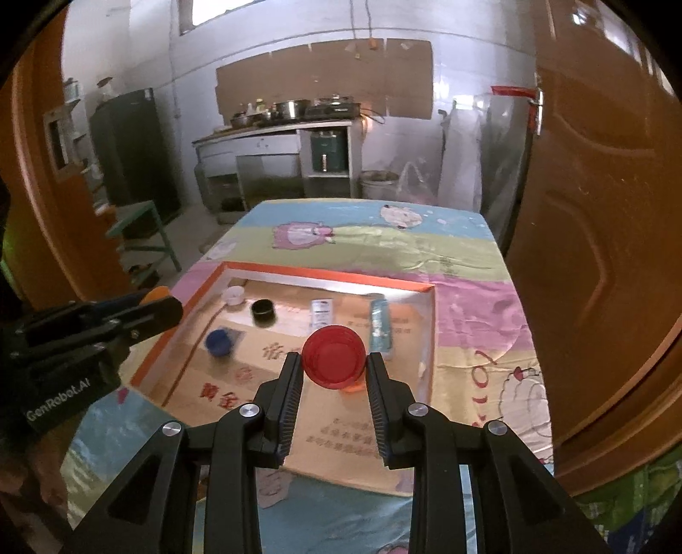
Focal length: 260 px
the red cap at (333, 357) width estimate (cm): 2.9
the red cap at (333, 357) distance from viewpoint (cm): 11.7
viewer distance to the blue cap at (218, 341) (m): 0.268
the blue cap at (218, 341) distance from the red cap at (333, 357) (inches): 7.9
